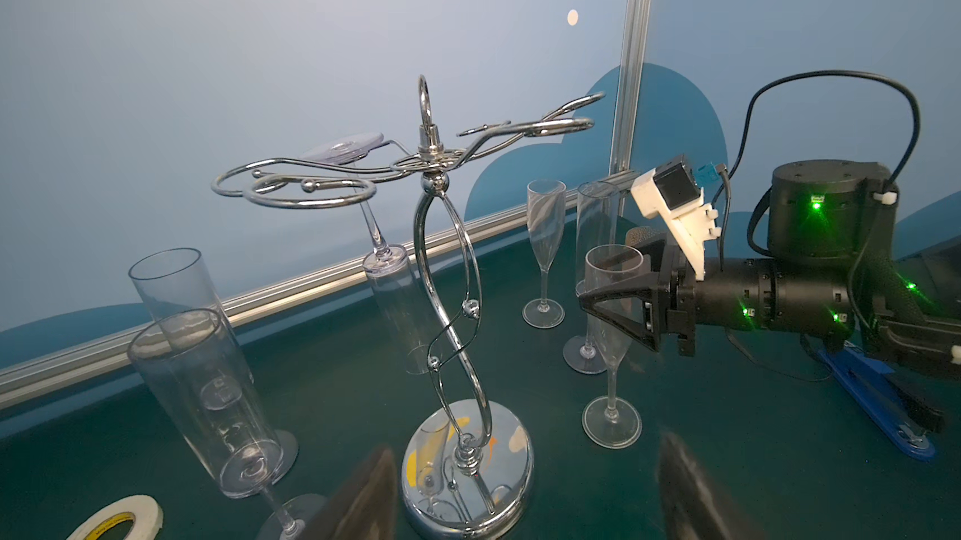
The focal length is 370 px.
How far must you still advance to be level with the stem near column 283, row 515 in inches?
Answer:
6.2 inches
does the tool need to go right to center on the stem near column 283, row 515
Answer:
No
How far above or below the gripper's pointing line is the stem near column 283, row 515 in the wrist camera image in inches?
Answer:
11.7 inches down
